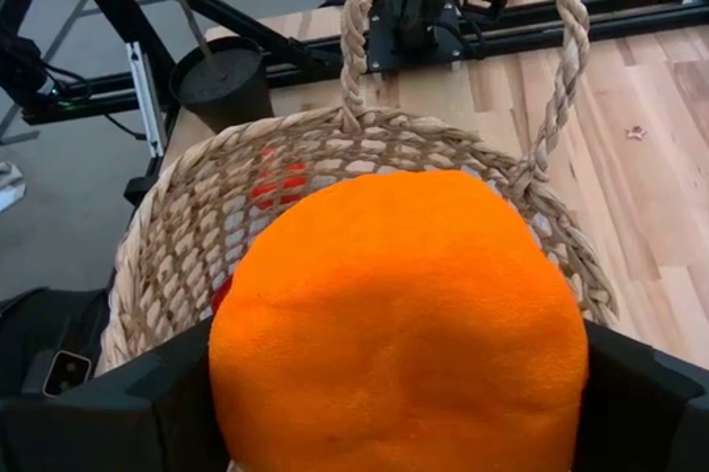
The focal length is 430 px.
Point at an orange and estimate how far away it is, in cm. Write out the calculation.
Location: (398, 336)
Opposite edges: (214, 321), (580, 321)
Span in pixels = 580 - 214 = 366 px
Actual span ≈ 6.4 cm
Depth = focal length * actual span / span in pixels = 430 * 6.4 / 366 = 7.5 cm
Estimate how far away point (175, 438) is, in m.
0.065
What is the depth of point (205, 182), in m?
0.299
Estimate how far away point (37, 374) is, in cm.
40.2
